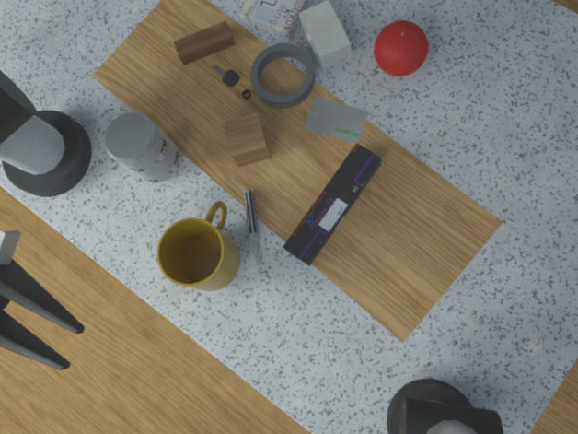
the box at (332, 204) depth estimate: 750 millimetres
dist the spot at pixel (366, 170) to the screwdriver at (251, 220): 180 millimetres
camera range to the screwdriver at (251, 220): 784 millimetres
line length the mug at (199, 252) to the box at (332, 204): 211 millimetres
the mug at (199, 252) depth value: 795 millimetres
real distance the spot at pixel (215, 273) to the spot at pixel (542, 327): 438 millimetres
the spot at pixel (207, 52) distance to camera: 856 millimetres
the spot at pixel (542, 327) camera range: 714 millimetres
